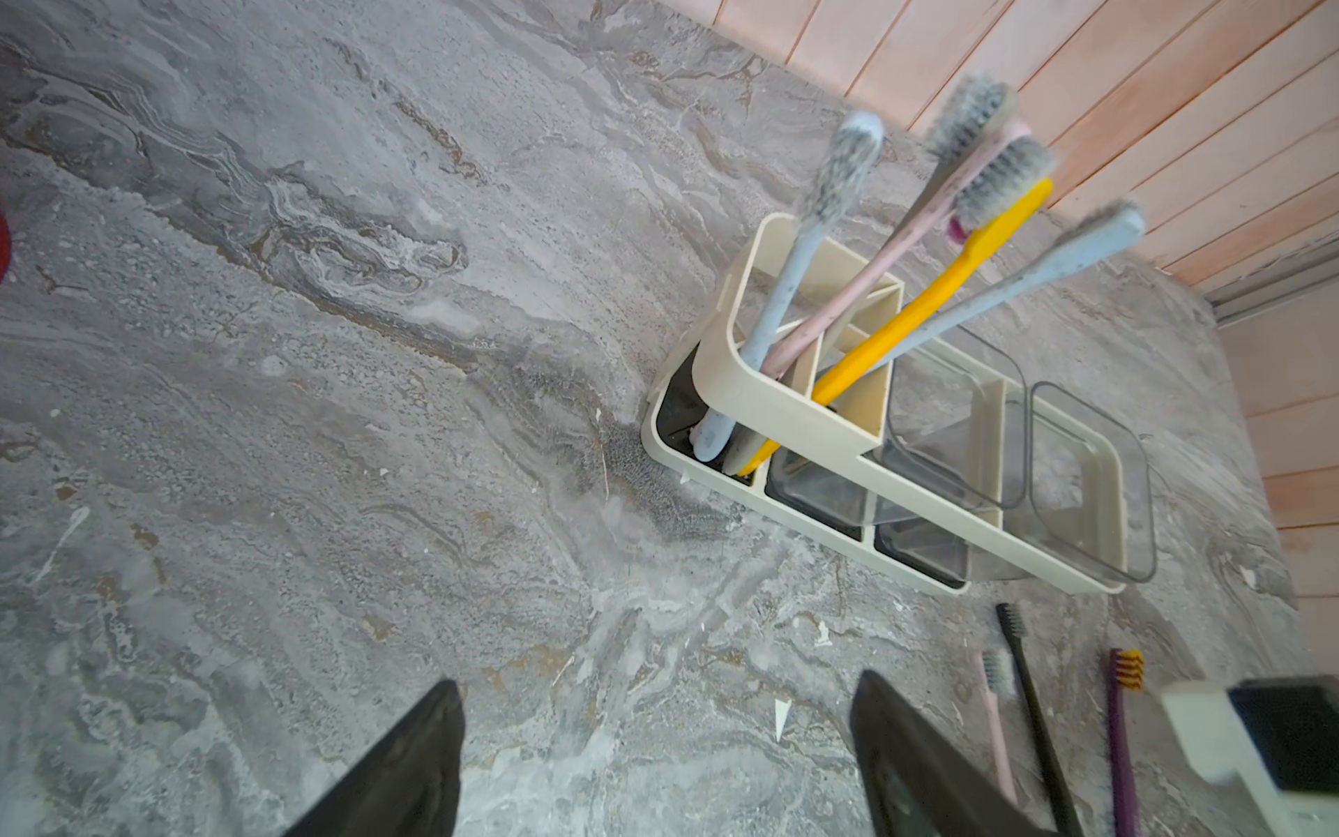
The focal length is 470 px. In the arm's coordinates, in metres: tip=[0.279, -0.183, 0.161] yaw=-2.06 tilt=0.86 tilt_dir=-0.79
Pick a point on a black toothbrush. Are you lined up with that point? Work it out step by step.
Black toothbrush: pixel (1011, 623)
Going straight down, the gripper lands at: (557, 644)
Gap right in the picture ≈ 0.297 m
Gap up in the picture ≈ 0.006 m
Picture right, in the arm's axes = (cos(yaw), sin(yaw)) = (cos(-2.06), sin(-2.06)) = (-0.470, -0.883)
Picture up, in the arm's axes = (-sin(yaw), cos(yaw)) = (0.883, -0.470)
Move = gap right × picture right + gap up × picture up = 0.297 × (-0.470, -0.883) + 0.006 × (0.883, -0.470) = (-0.134, -0.265) m
New position = tip + move = (0.279, -0.183) + (-0.134, -0.265) = (0.145, -0.448) m
Length of the move = √((-0.134)² + (-0.265)²) = 0.297 m
Lined up (within 0.02 m)? 0.297 ≥ 0.02, so no
